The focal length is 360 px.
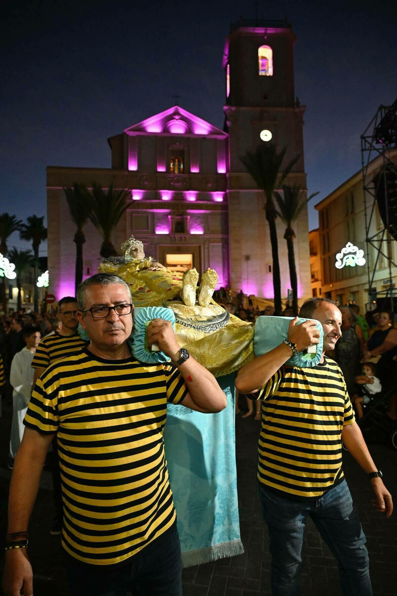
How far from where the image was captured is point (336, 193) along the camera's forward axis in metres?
33.9

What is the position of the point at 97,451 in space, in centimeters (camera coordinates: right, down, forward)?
(-42, 63, 151)

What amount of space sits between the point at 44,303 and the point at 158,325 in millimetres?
29289

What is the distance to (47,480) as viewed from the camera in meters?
4.79

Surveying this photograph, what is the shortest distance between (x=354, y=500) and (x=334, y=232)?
112ft

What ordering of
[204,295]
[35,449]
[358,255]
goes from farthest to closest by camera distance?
[358,255] > [204,295] > [35,449]

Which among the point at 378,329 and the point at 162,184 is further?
the point at 162,184

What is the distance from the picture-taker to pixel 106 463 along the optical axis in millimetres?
1515

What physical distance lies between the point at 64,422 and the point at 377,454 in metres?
5.31

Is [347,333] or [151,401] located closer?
[151,401]

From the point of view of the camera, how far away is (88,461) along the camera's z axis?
1.51m

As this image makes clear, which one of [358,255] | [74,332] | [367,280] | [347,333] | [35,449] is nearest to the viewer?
[35,449]

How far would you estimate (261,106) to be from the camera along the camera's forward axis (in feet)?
103

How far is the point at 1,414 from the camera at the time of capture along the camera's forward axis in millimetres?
8047

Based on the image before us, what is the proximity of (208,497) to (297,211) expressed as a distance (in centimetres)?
2414

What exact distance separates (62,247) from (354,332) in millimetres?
27869

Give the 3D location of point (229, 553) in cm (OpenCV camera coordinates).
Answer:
(26, 211, 301)

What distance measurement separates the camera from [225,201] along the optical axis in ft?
103

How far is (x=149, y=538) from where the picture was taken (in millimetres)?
1600

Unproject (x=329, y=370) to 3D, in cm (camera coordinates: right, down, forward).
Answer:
(78, 43, 216)

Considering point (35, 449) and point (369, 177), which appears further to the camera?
point (369, 177)

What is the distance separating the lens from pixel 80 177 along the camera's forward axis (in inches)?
1173

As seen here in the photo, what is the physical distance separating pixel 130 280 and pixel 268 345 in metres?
1.94
